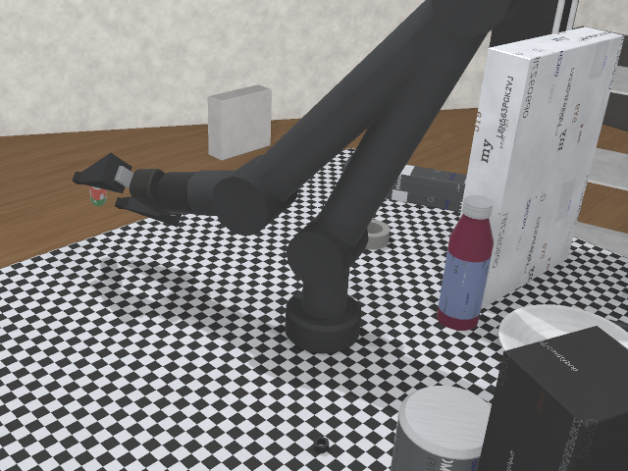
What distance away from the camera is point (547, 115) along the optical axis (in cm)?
76.7

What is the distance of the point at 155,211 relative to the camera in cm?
80.1

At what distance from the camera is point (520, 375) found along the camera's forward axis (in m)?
0.433

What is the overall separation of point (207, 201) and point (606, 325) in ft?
1.492

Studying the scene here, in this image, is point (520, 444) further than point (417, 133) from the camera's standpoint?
No

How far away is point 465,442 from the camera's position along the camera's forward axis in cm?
49.8

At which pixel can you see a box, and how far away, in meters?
[538, 146], 0.781 meters

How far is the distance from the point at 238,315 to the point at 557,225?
1.332 ft

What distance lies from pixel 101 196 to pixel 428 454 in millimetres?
505

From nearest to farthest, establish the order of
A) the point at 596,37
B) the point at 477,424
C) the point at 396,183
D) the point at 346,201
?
the point at 477,424, the point at 346,201, the point at 596,37, the point at 396,183

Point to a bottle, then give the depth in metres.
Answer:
(466, 266), 0.764 metres

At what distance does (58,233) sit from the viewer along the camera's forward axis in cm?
240.6

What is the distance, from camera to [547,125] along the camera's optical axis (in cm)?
77.6

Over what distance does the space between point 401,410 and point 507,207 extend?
1.113 ft

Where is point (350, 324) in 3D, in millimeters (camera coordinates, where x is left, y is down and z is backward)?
(-38, 91, -746)

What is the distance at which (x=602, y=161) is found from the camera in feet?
7.974

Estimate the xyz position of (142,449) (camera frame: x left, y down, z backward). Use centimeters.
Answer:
(14.7, 18.3, -62.3)

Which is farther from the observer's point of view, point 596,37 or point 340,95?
point 596,37

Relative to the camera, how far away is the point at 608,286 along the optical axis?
0.904 meters
